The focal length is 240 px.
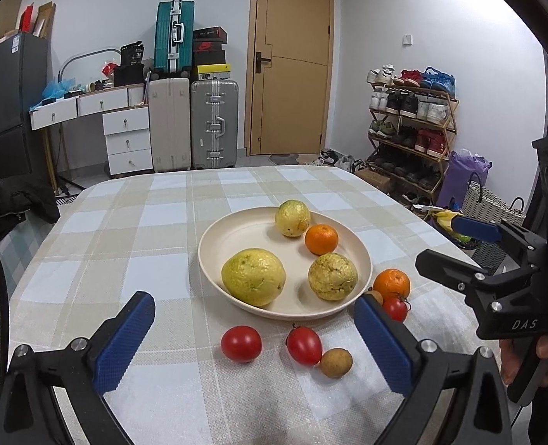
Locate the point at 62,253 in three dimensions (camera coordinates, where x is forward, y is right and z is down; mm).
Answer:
(271, -342, 51)

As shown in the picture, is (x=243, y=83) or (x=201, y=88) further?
(x=243, y=83)

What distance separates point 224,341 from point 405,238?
1.264 ft

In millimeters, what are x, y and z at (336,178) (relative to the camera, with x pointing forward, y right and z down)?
(685, 185, -130)

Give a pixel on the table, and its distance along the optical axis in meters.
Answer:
(112, 230), 0.350 meters

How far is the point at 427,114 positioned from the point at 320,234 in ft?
5.469

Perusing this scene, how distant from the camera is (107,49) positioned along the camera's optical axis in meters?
1.305

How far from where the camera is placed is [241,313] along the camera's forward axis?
9.70 inches

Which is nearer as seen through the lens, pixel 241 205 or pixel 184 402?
pixel 184 402

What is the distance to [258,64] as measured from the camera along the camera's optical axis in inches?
82.28

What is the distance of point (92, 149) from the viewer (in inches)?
68.93

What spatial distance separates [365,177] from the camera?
1.930 metres

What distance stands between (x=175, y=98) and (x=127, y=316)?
1944mm

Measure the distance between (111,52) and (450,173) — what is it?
9.482 ft

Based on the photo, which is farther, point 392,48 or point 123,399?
point 392,48

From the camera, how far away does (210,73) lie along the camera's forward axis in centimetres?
167.0

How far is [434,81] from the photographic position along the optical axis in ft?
3.918

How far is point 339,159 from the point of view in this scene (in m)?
2.583

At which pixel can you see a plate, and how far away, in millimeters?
[221, 233], 346 millimeters
